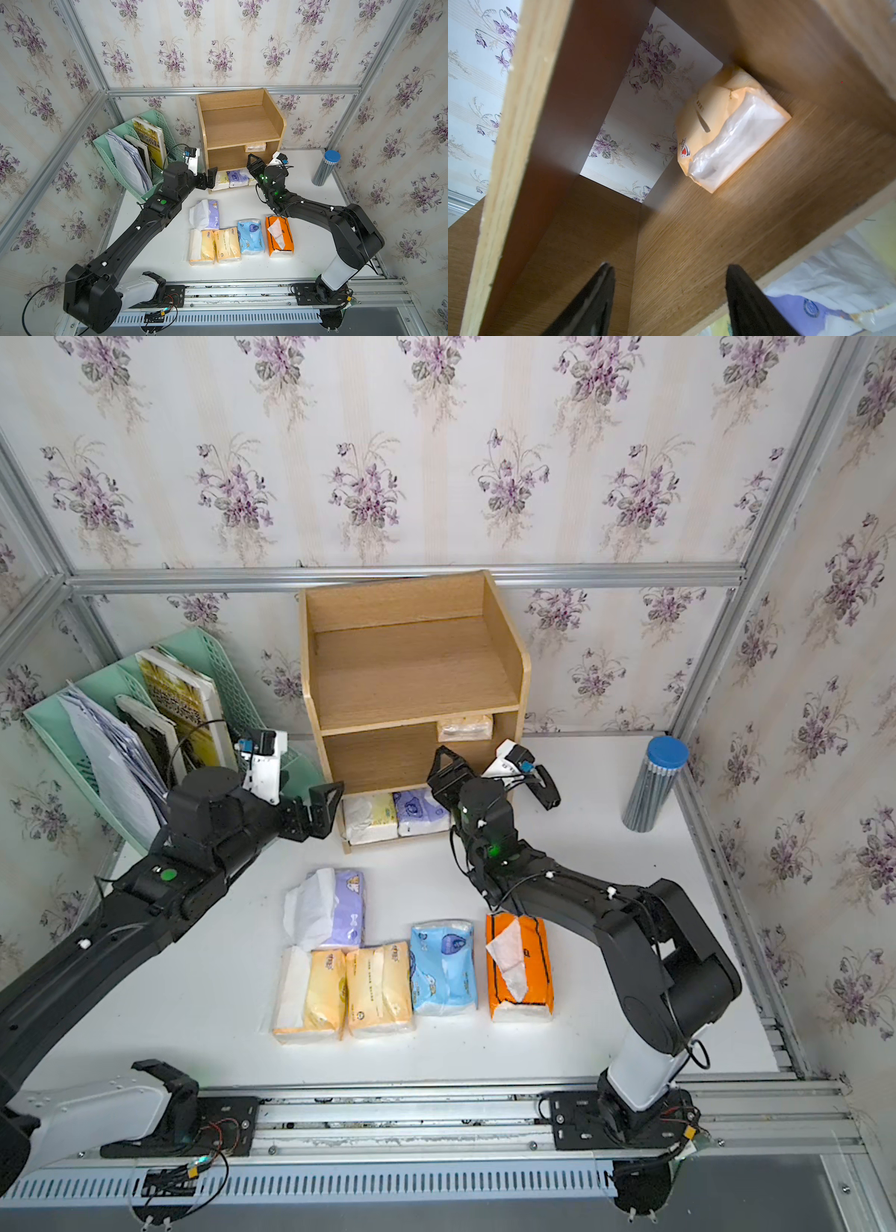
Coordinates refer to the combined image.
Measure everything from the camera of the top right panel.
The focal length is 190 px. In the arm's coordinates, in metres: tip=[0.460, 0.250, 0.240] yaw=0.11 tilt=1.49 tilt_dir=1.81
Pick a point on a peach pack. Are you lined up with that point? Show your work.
Peach pack: at (725, 127)
Going straight down, the gripper lands at: (752, 305)
Gap right in the image ≈ 0.051 m (measured in the arm's xy plane; from this camera angle, the point appears left of the landing spot)
Gap up in the image ≈ 0.101 m
Image right, in the arm's axes = (cos(yaw), sin(yaw)) = (cos(0.11), sin(0.11)) = (0.994, 0.110)
Image up, in the arm's axes = (-sin(yaw), cos(yaw)) = (-0.110, 0.994)
Move = gap right · image right + gap up · image up = 0.051 · (0.994, 0.110) + 0.101 · (-0.110, 0.994) = (0.040, 0.106) m
Goal = tip + move = (0.460, 0.250) + (0.040, 0.106) = (0.500, 0.356) m
Distance to move = √(0.040² + 0.106²) = 0.113 m
Lined up (within 0.02 m)? 0.113 ≥ 0.02, so no
